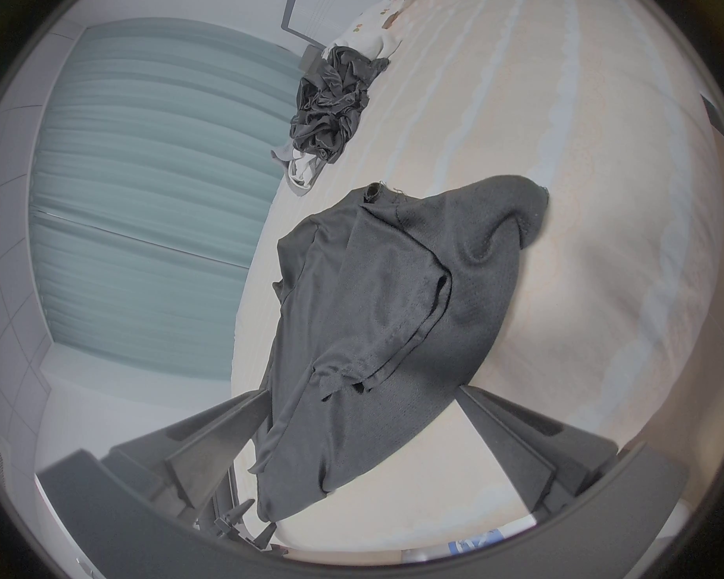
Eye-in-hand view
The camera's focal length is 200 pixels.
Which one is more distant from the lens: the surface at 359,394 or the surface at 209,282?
The surface at 209,282

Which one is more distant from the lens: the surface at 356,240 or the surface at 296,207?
The surface at 296,207

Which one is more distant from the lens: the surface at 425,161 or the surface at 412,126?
The surface at 412,126

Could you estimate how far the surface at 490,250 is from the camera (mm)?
92 mm

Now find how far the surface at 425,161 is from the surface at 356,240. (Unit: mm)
94 mm

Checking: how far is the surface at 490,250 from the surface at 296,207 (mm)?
514 mm

